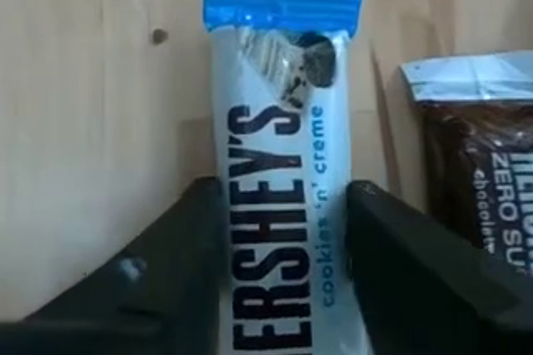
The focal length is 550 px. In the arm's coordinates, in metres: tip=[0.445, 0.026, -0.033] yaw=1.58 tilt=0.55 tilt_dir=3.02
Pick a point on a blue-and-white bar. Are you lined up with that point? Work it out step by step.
Blue-and-white bar: at (279, 189)
Where the gripper would land: (296, 212)
Error right in the picture ≈ -0.008 m
Error up in the picture ≈ 0.003 m
Picture right, in the arm's axes = (cos(yaw), sin(yaw)) = (cos(1.58), sin(1.58)) = (-0.009, 1.000)
Picture up, in the arm's axes = (-sin(yaw), cos(yaw)) = (-1.000, -0.009)
Move = error right × picture right + error up × picture up = -0.008 × (-0.009, 1.000) + 0.003 × (-1.000, -0.009) = (-0.003, -0.008) m
Goal = tip + move = (0.445, 0.026) + (-0.003, -0.008) = (0.442, 0.018) m
Length of the move = √((-0.003)² + (-0.008)²) = 0.009 m
Lined up (within 0.02 m)? 0.009 < 0.02, so yes
